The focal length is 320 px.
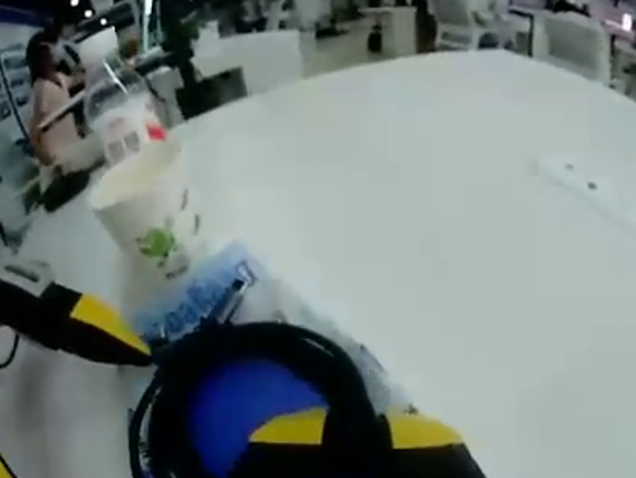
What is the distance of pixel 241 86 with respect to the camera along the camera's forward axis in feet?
5.738

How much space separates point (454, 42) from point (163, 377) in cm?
293.6

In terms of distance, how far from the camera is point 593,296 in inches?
5.51

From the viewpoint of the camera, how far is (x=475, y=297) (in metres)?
0.160

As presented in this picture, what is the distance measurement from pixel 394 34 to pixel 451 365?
450.5 cm

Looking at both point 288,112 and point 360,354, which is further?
point 288,112

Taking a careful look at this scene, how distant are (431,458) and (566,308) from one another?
13.2cm

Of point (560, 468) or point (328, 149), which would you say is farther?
point (328, 149)

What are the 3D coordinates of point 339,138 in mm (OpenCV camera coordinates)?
(21, -106, 332)

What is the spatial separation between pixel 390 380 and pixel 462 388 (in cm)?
3.5

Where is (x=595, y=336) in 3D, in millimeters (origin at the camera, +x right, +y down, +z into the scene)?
(148, 49, 122)

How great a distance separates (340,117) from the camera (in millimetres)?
380

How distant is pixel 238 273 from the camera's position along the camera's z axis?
0.177m

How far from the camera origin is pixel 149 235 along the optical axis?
169mm

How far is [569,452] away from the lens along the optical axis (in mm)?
86

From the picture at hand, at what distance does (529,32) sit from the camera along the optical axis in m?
2.231

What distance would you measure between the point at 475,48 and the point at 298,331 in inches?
111.27

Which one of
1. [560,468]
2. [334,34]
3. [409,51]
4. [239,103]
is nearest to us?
[560,468]

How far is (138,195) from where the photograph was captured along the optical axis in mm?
152

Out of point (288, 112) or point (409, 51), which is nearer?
point (288, 112)

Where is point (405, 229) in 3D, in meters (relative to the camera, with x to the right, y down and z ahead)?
(0.057, -0.007, 0.210)

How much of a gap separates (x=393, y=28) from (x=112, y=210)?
4.516m

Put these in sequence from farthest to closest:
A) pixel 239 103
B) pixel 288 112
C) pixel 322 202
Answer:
pixel 239 103, pixel 288 112, pixel 322 202
